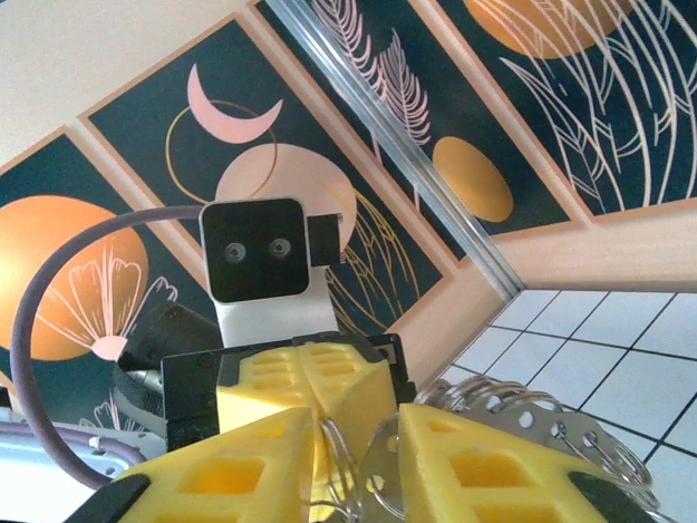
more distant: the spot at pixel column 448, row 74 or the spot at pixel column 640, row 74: the spot at pixel column 448, row 74
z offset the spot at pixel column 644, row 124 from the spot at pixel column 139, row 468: 15 inches
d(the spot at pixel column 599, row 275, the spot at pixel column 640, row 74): 13 inches
